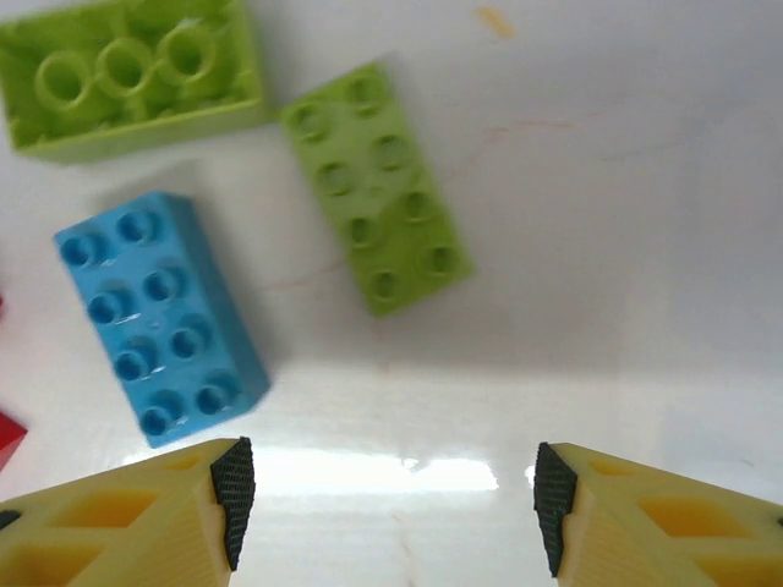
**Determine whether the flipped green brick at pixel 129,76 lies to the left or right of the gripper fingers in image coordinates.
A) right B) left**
B) left

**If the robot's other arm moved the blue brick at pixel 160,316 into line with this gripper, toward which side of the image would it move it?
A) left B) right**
B) right

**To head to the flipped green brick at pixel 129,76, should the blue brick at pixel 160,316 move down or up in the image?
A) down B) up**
B) up

